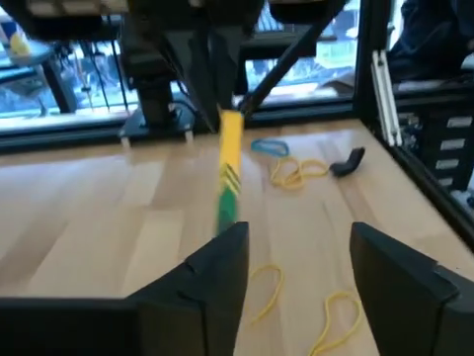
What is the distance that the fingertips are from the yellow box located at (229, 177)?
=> 5.9 cm
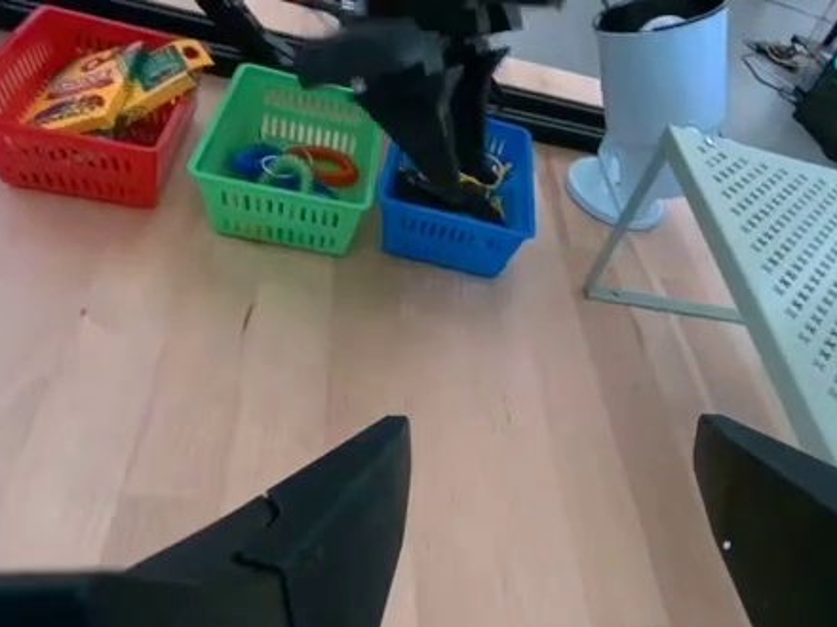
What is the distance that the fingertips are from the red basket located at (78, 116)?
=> 43.9 cm
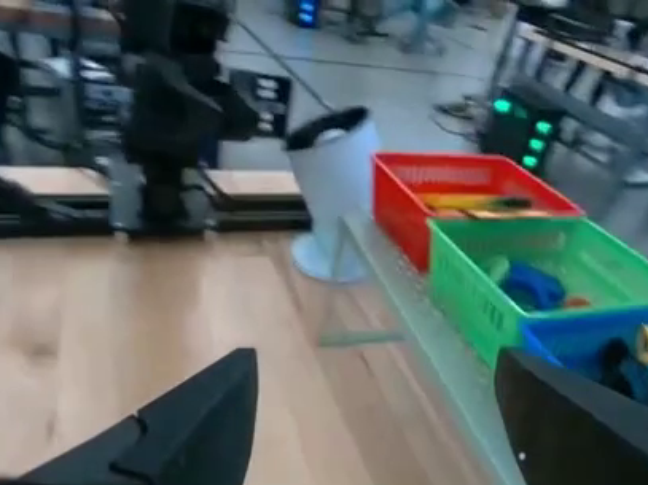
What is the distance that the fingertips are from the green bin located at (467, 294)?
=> 23.9 cm
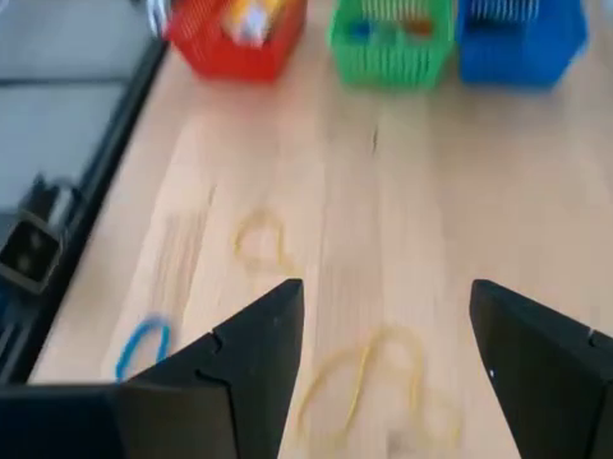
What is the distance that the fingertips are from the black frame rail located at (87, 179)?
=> 36.0 cm
